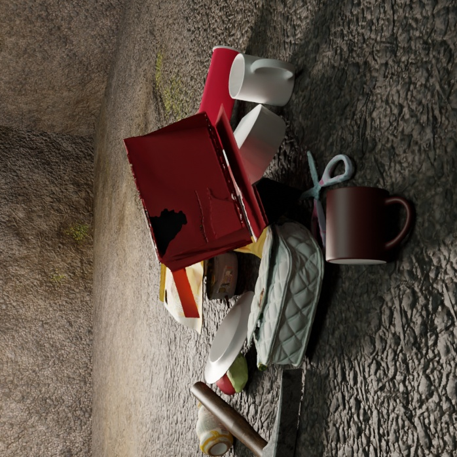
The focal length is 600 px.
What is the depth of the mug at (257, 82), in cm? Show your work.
Endpoints: (229, 74), (294, 85)
Physical span: about 10.9 cm
Span in pixels = sqrt((294 - 229)^2 + (85 - 74)^2) = 66 px
Depth = focal length * physical span / span in pixels = 600 * 10.9 / 66 = 99.1 cm
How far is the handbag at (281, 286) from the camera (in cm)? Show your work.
Endpoints: (296, 222), (264, 367)
Physical span: about 21.8 cm
Span in pixels = sqrt((296 - 264)^2 + (367 - 222)^2) = 148 px
Depth = focal length * physical span / span in pixels = 600 * 21.8 / 148 = 88.4 cm
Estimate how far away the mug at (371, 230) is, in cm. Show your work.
Endpoints: (325, 222), (414, 222)
Physical span: about 10.3 cm
Span in pixels = 414 - 325 = 89 px
Depth = focal length * physical span / span in pixels = 600 * 10.3 / 89 = 69.4 cm
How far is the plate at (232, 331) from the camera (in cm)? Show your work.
Endpoints: (251, 291), (209, 383)
Physical span: about 18.2 cm
Span in pixels = sqrt((251 - 209)^2 + (383 - 291)^2) = 101 px
Depth = focal length * physical span / span in pixels = 600 * 18.2 / 101 = 108.1 cm
